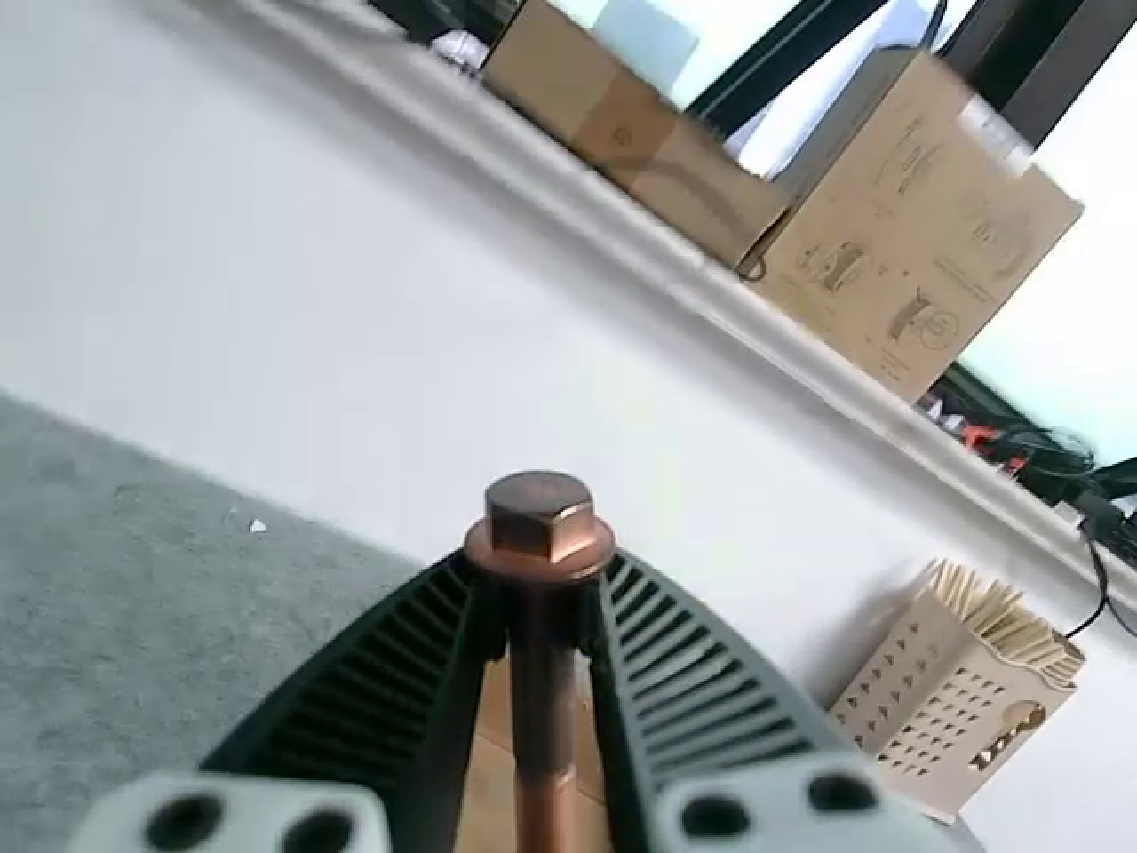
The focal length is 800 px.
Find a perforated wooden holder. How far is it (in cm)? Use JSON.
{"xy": [937, 706], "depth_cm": 64.0}
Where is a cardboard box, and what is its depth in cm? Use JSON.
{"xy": [546, 66], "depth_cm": 42.7}
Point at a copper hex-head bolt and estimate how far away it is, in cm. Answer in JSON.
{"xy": [542, 541], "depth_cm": 11.6}
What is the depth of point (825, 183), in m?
0.546
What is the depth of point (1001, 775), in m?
0.797
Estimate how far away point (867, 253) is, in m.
0.573
